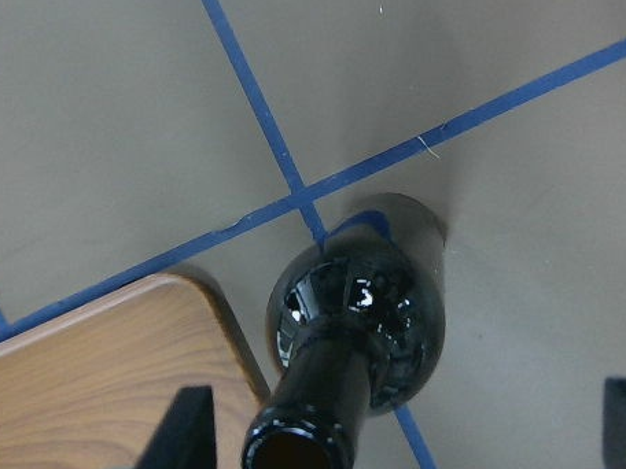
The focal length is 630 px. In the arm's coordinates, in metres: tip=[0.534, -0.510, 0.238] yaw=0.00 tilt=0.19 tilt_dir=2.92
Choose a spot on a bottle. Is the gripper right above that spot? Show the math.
Bottle: pixel (360, 327)
Where the gripper would land: (431, 295)
Error right in the image ≈ -0.023 m
Error up in the image ≈ -0.003 m
Image right, in the arm's axes = (cos(yaw), sin(yaw)) = (cos(0.00), sin(0.00)) = (1.000, 0.000)
Image up, in the arm's axes = (-sin(yaw), cos(yaw)) = (0.000, 1.000)
Move = error right × image right + error up × image up = -0.023 × (1.000, 0.000) + (-0.003) × (0.000, 1.000) = (-0.023, -0.003) m
New position = tip + move = (0.534, -0.510) + (-0.023, -0.003) = (0.511, -0.513) m
Distance to move = √((-0.023)² + (-0.003)²) = 0.023 m
Lined up (within 0.02 m)? 0.023 ≥ 0.02, so no
